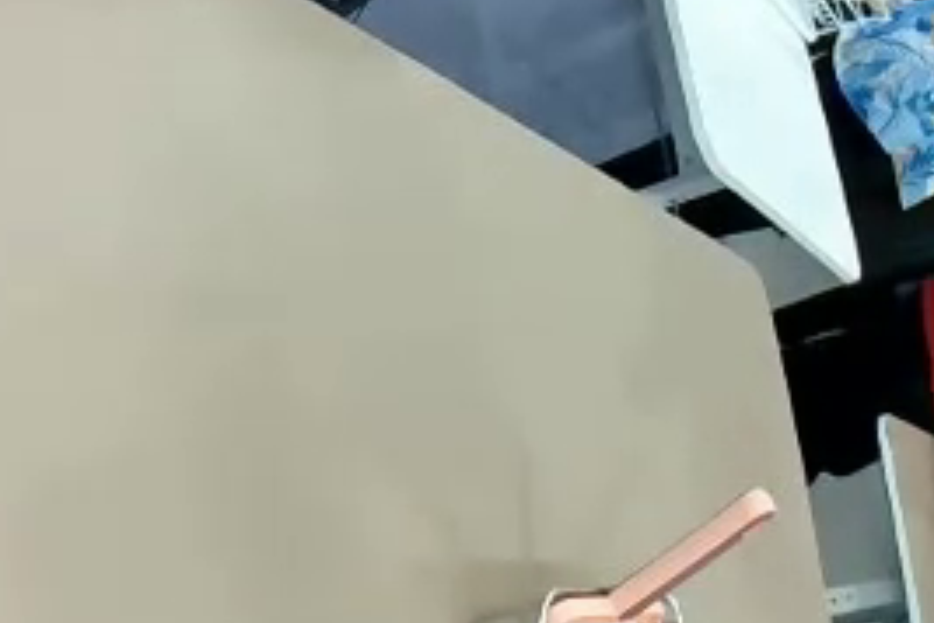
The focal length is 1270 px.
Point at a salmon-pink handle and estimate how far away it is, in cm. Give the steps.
Position in the image: (701, 547)
Edges: (611, 611), (770, 497)
Span in the image = sqrt((770 - 611)^2 + (611 - 497)^2) = 196 px
Actual span: about 11.0 cm
Distance from the camera = focal length * actual span / span in the image = 1270 * 11.0 / 196 = 71.3 cm
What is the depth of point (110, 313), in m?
0.527
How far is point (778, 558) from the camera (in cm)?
114.1
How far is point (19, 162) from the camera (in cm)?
50.3
